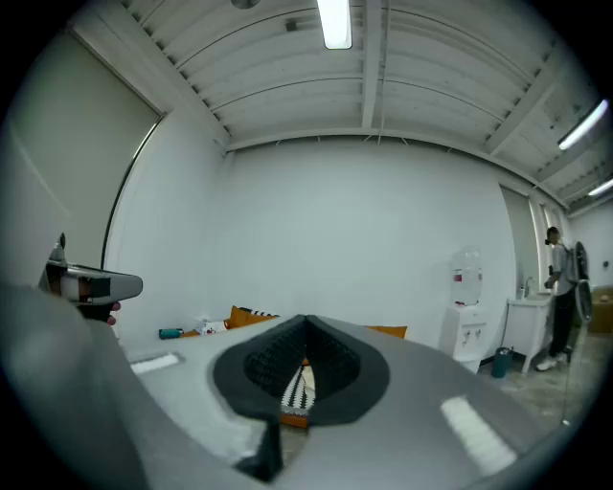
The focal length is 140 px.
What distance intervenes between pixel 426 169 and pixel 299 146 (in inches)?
64.40

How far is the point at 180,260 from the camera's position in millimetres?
1320

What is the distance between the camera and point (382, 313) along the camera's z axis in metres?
1.123

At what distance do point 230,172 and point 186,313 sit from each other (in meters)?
1.973

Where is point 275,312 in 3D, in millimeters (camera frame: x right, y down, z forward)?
(-304, 659, 1300)

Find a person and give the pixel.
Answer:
(560, 286)

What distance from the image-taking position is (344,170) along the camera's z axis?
1511mm

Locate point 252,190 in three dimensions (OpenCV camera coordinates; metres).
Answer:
(-0.681, -0.664, 1.684)

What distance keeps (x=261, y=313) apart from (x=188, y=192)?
1604 mm

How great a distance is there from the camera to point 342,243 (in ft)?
4.375

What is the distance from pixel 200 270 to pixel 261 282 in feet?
2.864

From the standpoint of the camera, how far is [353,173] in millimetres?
1481

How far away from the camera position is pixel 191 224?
1.458m

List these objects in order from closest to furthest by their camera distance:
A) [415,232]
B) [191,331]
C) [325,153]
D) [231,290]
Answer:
1. [191,331]
2. [415,232]
3. [231,290]
4. [325,153]

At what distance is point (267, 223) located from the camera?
153.2cm

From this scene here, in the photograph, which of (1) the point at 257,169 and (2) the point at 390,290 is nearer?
(2) the point at 390,290

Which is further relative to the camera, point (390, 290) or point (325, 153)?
point (325, 153)

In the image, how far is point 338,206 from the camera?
4.679 feet
